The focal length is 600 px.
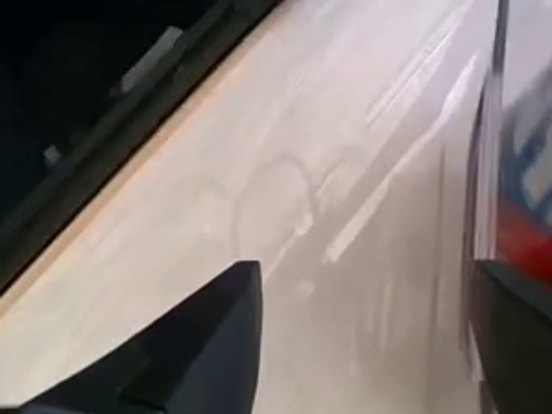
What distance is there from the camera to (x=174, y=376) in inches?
2.62

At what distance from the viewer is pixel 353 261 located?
0.773ft

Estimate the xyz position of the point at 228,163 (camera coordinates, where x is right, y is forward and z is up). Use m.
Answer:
(-0.019, 0.248, 0.018)

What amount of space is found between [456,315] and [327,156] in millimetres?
81

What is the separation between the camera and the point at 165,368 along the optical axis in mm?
68

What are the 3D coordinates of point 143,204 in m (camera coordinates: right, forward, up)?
(-0.053, 0.246, 0.001)

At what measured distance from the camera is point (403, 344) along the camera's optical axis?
22.7 centimetres

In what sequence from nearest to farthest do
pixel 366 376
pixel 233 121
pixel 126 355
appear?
pixel 126 355 → pixel 366 376 → pixel 233 121

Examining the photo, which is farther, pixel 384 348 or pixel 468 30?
pixel 468 30

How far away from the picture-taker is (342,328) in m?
0.230

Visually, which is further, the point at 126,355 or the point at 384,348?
the point at 384,348

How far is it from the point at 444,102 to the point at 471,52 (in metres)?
0.027

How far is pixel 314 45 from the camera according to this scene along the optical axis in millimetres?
259

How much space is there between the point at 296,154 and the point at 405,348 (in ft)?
0.287

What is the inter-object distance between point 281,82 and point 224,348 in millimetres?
191

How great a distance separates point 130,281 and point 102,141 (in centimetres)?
6.0

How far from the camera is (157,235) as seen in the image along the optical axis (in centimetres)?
24.3

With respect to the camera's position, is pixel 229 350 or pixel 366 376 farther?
pixel 366 376

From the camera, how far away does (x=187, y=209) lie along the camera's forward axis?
0.802 feet

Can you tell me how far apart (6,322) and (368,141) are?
0.158m

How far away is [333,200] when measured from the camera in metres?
0.242

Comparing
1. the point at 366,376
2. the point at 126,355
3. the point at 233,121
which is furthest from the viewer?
the point at 233,121

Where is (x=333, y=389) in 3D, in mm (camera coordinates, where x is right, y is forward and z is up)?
(22, 224, -67)
